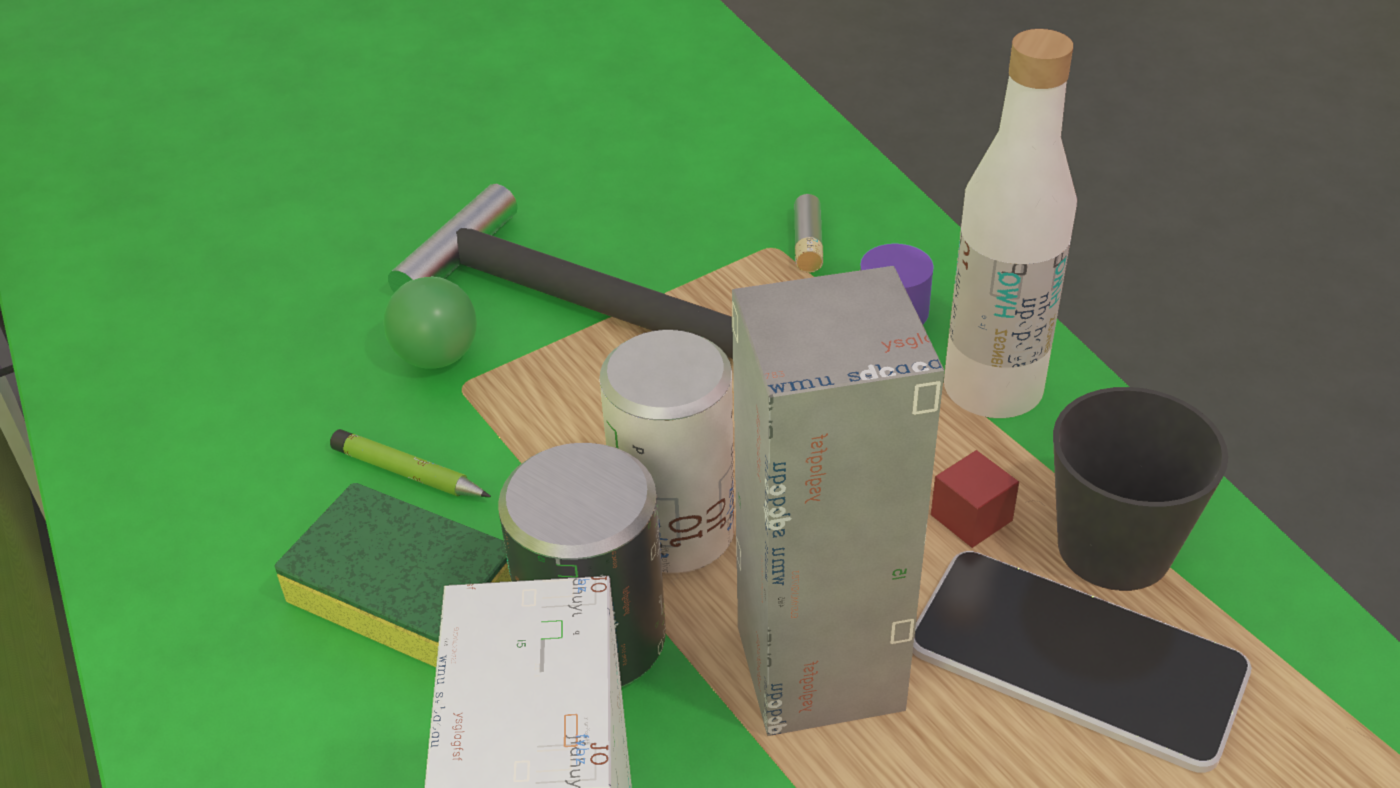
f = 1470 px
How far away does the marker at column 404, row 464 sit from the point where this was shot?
33.2 inches
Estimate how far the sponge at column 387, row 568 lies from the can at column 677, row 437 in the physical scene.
6.8 inches
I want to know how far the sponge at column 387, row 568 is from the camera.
30.0 inches
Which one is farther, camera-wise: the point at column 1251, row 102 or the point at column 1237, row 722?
the point at column 1251, row 102
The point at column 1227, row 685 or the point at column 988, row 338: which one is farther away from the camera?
the point at column 988, row 338
